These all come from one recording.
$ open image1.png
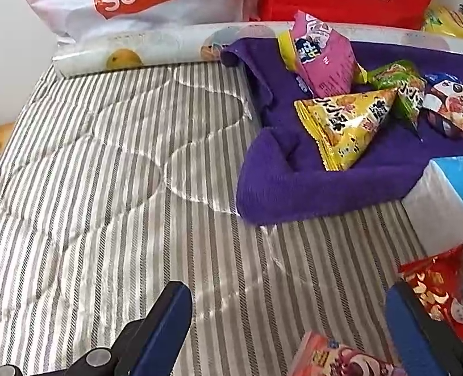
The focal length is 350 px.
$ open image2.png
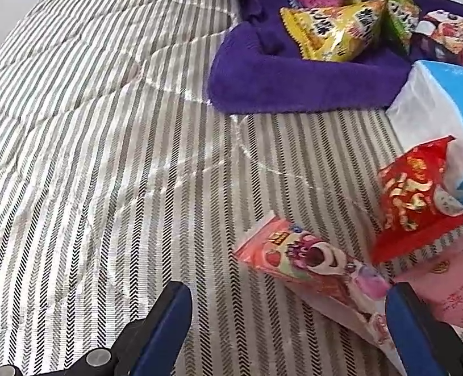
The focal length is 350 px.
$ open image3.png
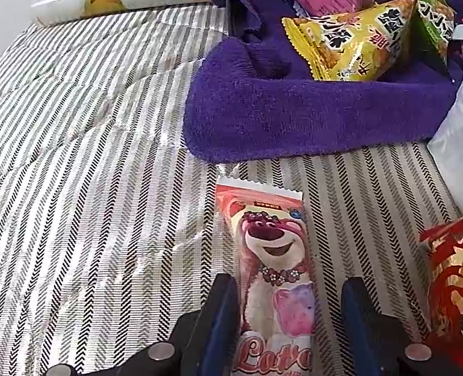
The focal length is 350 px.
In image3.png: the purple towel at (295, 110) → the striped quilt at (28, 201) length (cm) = 14.2
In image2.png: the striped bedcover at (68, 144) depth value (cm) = 20.8
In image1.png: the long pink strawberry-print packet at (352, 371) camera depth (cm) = 15.5
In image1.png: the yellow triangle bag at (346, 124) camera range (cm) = 25.7
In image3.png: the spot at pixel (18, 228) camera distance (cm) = 15.1
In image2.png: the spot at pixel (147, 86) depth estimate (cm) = 24.3
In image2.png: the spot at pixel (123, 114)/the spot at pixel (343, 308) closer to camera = spot at pixel (343, 308)
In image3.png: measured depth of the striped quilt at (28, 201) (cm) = 16.2
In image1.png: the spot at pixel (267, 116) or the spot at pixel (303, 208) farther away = spot at pixel (267, 116)
